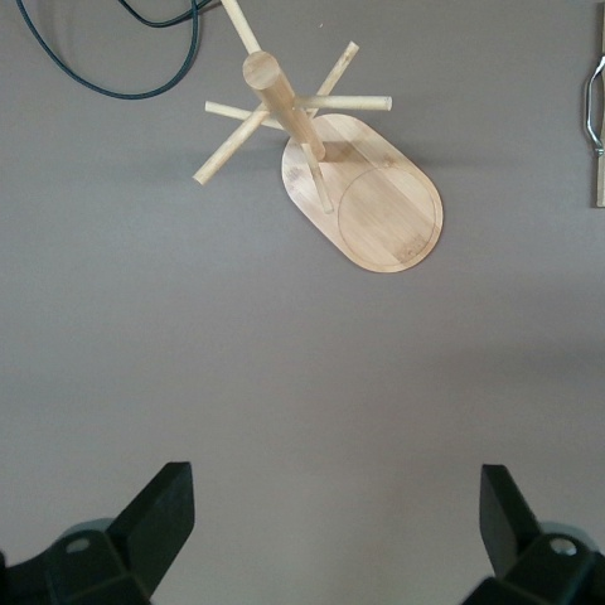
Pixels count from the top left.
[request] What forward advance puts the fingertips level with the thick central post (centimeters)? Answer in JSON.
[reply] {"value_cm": 16.9}
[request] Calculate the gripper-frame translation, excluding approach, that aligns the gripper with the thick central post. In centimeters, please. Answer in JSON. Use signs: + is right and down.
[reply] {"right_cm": -5.7, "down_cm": -19.9}
